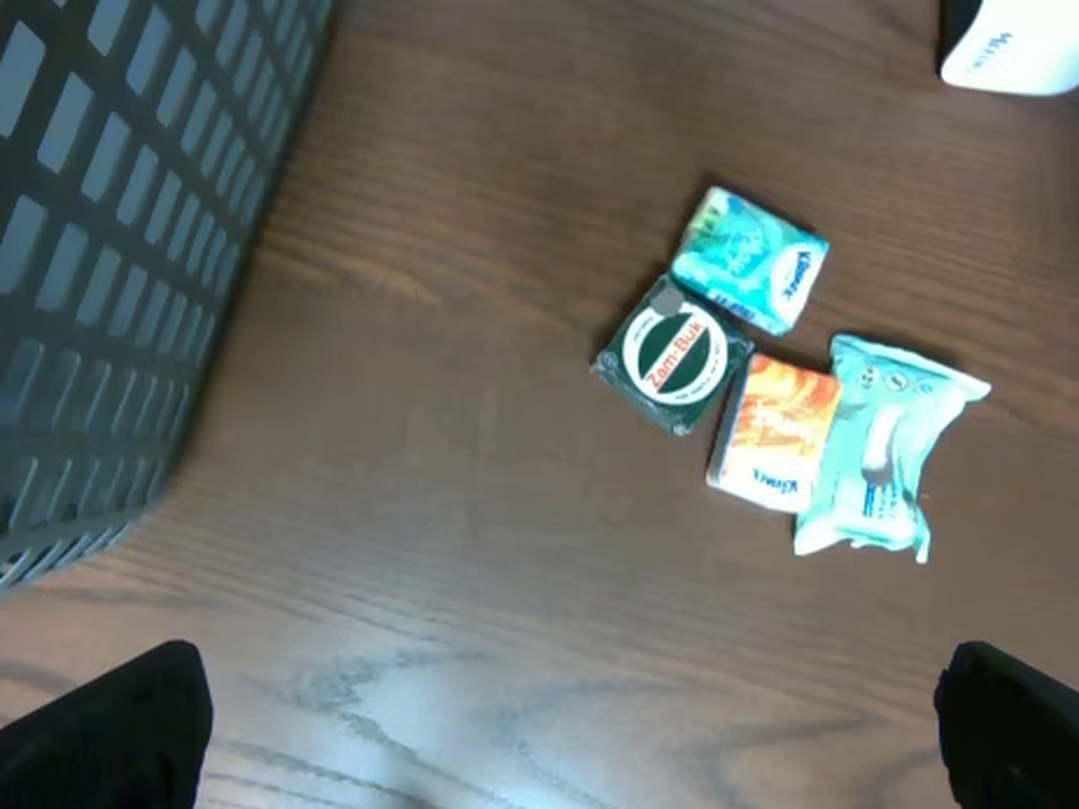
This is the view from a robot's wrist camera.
[request] Suppose the pale mint soft plastic packet at <905, 395> stays put and the green packet at <672, 357> gets nudged away from it. Seen from the camera, does the green packet at <672, 357> slide left or right?
[reply] left
[request] Suppose a gust pushed the green packet at <672, 357> rightward in the camera's view. Would that bring it nearer to the pale mint soft plastic packet at <905, 395> side to side?
[reply] yes
